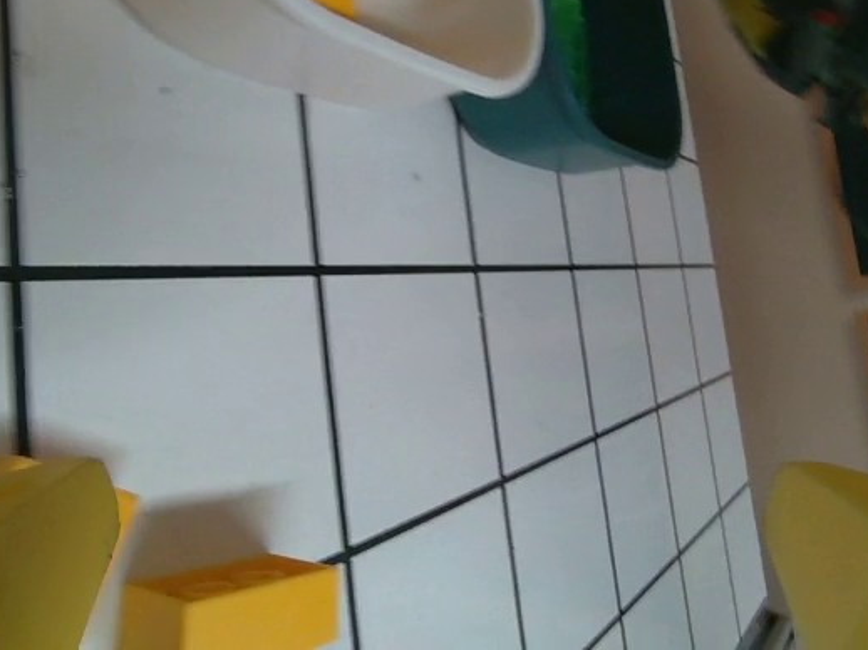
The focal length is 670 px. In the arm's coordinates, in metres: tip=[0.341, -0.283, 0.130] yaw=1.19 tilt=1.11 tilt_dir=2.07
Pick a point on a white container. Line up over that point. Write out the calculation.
White container: pixel (446, 22)
Spot straight below the gripper: (62, 477)
Gap right in the picture: about 0.117 m
Gap up in the picture: about 0.185 m
Picture right, in the arm's axes = (cos(yaw), sin(yaw)) = (cos(1.19), sin(1.19)) = (0.372, 0.928)
Picture up, in the arm's axes = (-sin(yaw), cos(yaw)) = (-0.928, 0.372)
Move = gap right * picture right + gap up * picture up = 0.117 * (0.372, 0.928) + 0.185 * (-0.928, 0.372) = (-0.128, 0.177) m
Goal = tip + move = (0.341, -0.283) + (-0.128, 0.177) = (0.213, -0.106) m
Length of the move = sqrt((-0.128)^2 + 0.177^2) = 0.218 m
Lined up to begin with (within 0.02 m)? 0.218 >= 0.02, so no
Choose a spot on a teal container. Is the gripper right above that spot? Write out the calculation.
Teal container: pixel (629, 123)
Spot straight below the gripper: (62, 477)
Gap right in the picture: about 0.281 m
Gap up in the picture: about 0.201 m
Picture right, in the arm's axes = (cos(yaw), sin(yaw)) = (cos(1.19), sin(1.19)) = (0.372, 0.928)
Picture up, in the arm's axes = (-sin(yaw), cos(yaw)) = (-0.928, 0.372)
Move = gap right * picture right + gap up * picture up = 0.281 * (0.372, 0.928) + 0.201 * (-0.928, 0.372) = (-0.082, 0.336) m
Goal = tip + move = (0.341, -0.283) + (-0.082, 0.336) = (0.259, 0.053) m
Length of the move = sqrt((-0.082)^2 + 0.336^2) = 0.346 m
Lined up (within 0.02 m)? 0.346 >= 0.02, so no
